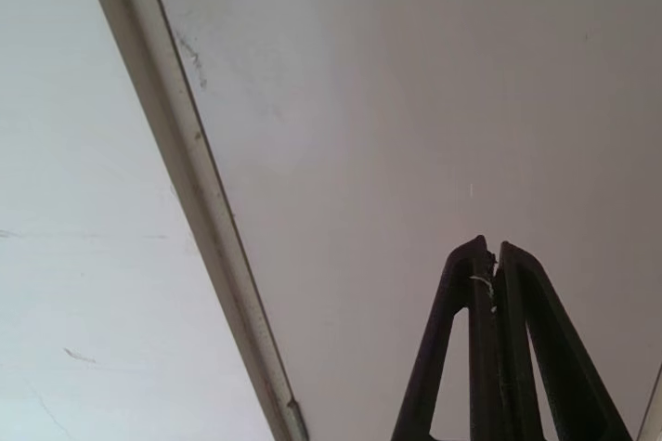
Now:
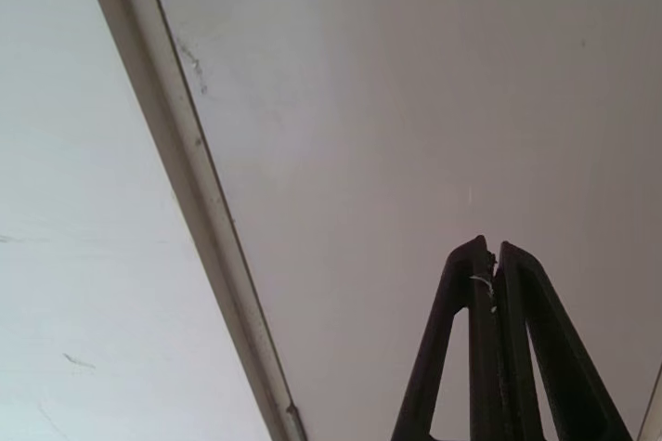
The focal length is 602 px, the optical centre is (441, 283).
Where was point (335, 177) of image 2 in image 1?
[336, 172]
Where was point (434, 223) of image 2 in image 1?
[434, 218]
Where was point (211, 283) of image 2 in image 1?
[211, 278]
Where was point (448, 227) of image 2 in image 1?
[450, 226]
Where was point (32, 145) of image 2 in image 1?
[31, 139]
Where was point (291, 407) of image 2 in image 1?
[291, 401]
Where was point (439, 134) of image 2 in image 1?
[440, 128]
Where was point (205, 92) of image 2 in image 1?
[205, 86]
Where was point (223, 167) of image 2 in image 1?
[223, 161]
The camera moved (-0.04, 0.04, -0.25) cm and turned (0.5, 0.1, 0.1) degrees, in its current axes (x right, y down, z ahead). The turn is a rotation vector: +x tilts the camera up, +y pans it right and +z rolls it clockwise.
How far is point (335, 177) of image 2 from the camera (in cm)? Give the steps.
Same point in image 1: (336, 172)
Lens distortion: small
Without the rotation = (336, 172) rotated by (-0.5, -0.1, -0.1) degrees = (335, 178)
Parallax in y = 178 − 177 = 1 px, too small to triangulate
Estimated depth ≈ 60.3 cm
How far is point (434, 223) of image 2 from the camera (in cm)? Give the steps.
Same point in image 1: (434, 218)
Lens distortion: small
Without the rotation = (434, 218) rotated by (-0.5, -0.1, -0.1) degrees = (433, 223)
Parallax in x = 433 − 434 = -1 px, too small to triangulate
Estimated depth ≈ 63.3 cm
